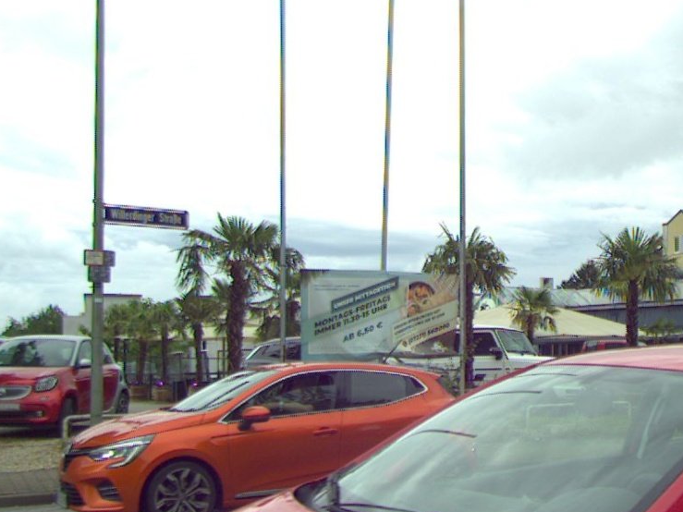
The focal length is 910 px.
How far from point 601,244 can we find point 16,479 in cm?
1228

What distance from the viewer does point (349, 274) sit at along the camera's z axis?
587 inches

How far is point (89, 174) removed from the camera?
1242 cm

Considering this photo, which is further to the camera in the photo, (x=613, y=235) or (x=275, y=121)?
(x=613, y=235)

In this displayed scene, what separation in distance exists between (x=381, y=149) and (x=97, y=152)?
4721mm

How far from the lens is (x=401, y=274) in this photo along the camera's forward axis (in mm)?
15320

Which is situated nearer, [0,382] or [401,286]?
[0,382]

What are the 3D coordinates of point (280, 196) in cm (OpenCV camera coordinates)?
(-91, -88, 1450)

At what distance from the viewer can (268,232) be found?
1501 centimetres

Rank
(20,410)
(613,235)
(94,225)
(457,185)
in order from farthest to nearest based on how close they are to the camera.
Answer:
(613,235)
(457,185)
(20,410)
(94,225)

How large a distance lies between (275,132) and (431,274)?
349 centimetres

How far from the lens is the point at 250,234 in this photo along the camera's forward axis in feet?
48.5

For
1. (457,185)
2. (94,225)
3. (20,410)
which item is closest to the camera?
(94,225)

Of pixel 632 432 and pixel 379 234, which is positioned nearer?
pixel 632 432

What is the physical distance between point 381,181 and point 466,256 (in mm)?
2249

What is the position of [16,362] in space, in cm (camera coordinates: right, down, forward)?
(-483, 157, 1424)

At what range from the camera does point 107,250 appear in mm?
12506

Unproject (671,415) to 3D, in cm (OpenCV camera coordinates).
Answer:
(141, 65, 373)

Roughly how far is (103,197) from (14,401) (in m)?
3.57

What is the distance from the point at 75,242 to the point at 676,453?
32.9ft

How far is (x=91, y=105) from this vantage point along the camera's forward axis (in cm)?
1260

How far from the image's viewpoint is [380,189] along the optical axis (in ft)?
49.9

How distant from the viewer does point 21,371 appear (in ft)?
46.1
